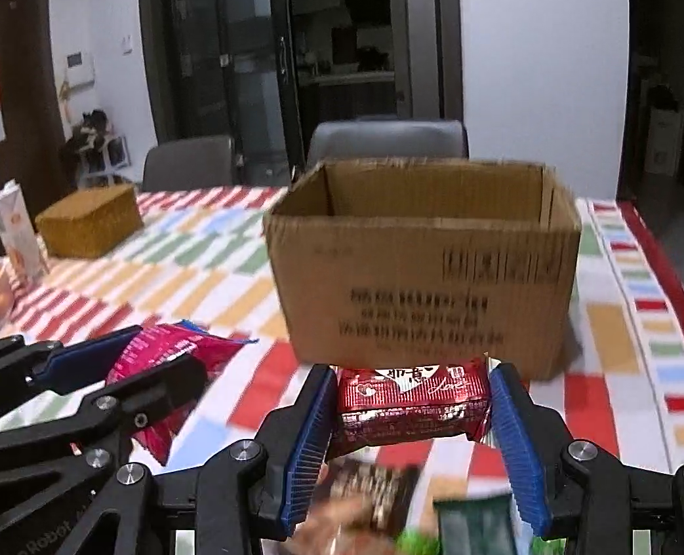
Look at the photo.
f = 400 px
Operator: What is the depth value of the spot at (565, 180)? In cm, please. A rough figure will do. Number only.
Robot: 128
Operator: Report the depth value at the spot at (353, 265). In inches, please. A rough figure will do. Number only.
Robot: 12
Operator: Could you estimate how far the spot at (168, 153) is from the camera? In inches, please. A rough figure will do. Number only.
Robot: 41
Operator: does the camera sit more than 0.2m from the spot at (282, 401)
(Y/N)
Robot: Y
